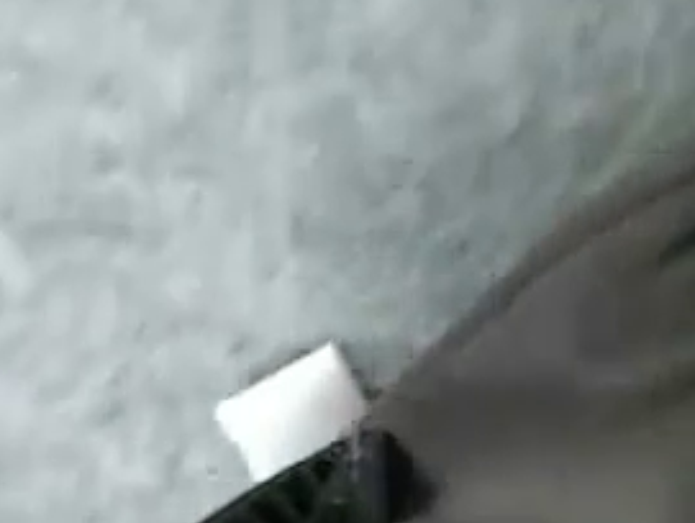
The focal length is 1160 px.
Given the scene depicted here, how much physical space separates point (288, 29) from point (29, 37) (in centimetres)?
2.5

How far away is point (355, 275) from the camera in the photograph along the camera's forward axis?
0.119 m

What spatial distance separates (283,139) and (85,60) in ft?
0.066

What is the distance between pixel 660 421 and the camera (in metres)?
0.114

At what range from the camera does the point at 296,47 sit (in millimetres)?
112

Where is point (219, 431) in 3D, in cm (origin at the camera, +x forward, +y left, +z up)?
(12.6, 1.4, -1.8)

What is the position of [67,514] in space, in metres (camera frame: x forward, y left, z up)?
(0.131, 0.031, -0.028)

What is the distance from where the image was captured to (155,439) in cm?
12.7

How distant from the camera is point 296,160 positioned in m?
0.116

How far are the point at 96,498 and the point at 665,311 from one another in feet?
0.212

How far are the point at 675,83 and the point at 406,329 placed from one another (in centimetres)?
3.6

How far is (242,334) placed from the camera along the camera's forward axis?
12.2 cm

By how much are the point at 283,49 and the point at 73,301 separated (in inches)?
1.35

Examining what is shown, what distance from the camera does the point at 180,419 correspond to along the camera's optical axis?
126mm

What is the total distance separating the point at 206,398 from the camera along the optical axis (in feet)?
0.410

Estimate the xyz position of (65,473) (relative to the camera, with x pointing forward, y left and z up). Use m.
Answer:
(0.129, 0.030, -0.023)

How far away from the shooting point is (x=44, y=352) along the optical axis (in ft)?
0.408
